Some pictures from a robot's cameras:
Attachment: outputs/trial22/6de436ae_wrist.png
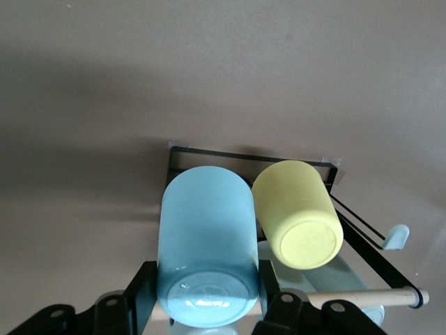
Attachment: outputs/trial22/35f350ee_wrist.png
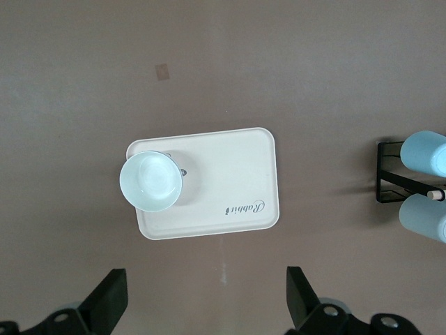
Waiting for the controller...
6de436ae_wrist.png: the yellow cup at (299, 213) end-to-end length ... 10.3 cm
